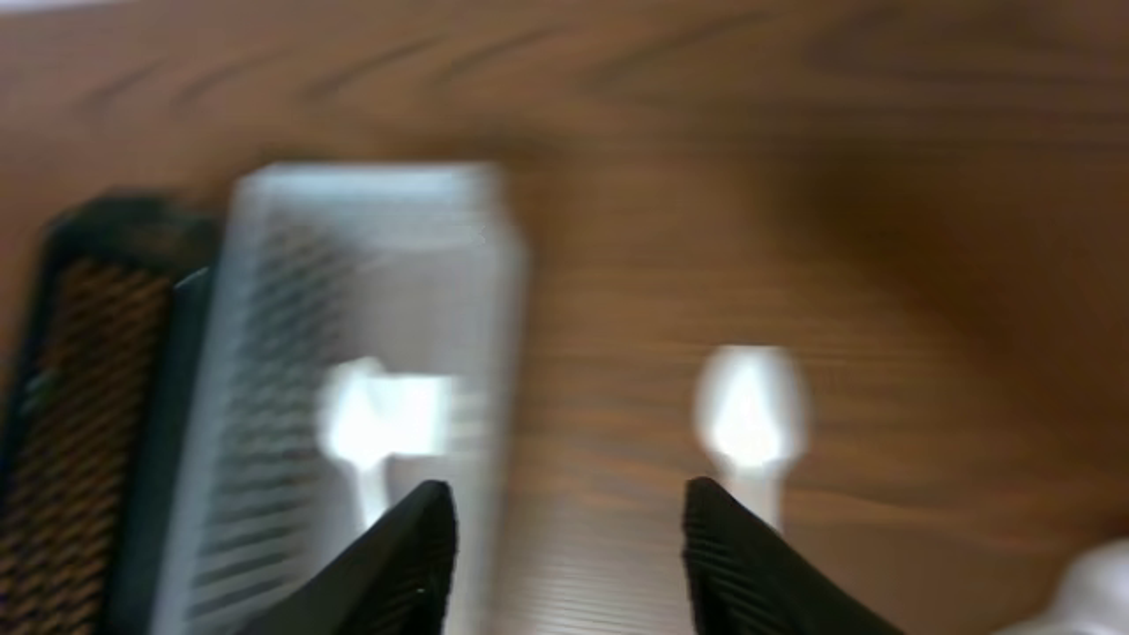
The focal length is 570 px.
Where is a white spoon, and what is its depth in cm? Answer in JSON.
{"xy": [750, 390], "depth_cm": 29.5}
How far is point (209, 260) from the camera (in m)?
0.34
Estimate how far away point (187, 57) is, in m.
0.43
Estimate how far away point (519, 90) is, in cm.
35.9
